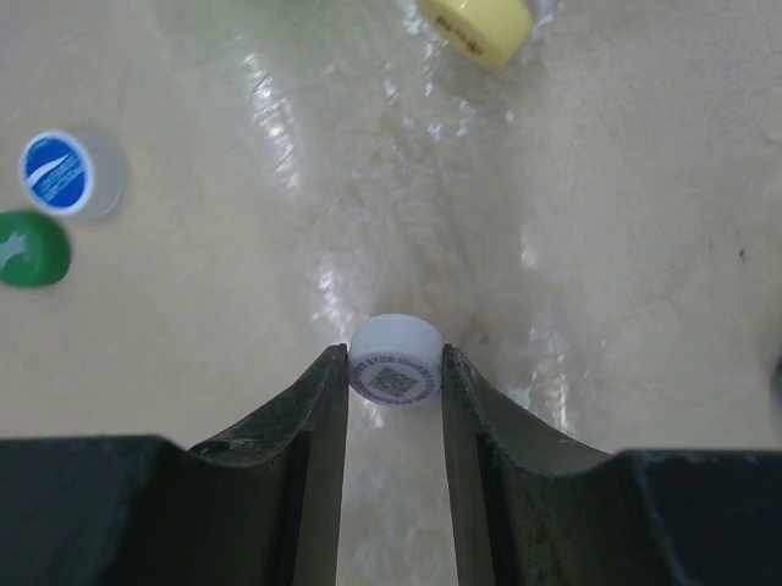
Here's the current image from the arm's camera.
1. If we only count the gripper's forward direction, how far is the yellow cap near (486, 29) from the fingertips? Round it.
Close to 4cm.
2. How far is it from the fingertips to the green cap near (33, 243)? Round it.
I estimate 14cm.
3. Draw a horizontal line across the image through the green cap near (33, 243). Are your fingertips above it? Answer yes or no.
No.
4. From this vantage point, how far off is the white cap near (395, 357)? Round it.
Around 14cm.
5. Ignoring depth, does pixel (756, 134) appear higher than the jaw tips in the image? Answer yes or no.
Yes.
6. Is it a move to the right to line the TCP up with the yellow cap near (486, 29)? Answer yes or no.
Yes
